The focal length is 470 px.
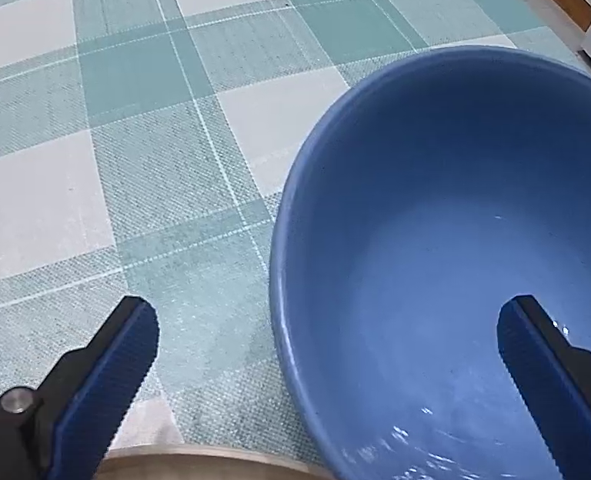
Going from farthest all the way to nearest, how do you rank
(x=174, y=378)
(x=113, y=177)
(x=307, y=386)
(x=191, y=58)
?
(x=191, y=58) > (x=113, y=177) > (x=174, y=378) > (x=307, y=386)

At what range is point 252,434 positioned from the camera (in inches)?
7.25

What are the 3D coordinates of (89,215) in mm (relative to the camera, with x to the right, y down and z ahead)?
(-102, -10, 218)

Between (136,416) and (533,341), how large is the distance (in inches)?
6.17

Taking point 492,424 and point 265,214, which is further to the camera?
point 265,214

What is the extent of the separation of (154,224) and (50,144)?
0.266ft

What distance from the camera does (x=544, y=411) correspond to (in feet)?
0.273

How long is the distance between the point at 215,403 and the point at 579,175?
0.585 ft

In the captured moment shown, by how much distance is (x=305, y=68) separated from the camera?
0.898ft

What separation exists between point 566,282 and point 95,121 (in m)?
0.253

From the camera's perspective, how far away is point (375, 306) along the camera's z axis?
0.566ft

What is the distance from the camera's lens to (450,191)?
0.604 ft

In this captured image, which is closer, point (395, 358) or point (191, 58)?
point (395, 358)

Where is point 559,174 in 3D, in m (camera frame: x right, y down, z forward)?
(0.110, -0.025, 0.174)

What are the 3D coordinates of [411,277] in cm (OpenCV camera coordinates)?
(4.5, 1.5, 18.2)

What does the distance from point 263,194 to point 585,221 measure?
152 millimetres

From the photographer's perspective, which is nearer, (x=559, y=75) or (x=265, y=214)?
(x=559, y=75)

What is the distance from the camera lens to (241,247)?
219 millimetres

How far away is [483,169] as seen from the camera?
0.595 ft

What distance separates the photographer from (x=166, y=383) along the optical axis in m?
0.189

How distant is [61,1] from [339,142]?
27.8 centimetres

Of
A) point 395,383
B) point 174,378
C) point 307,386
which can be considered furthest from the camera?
point 174,378

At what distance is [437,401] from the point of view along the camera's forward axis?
0.164 metres
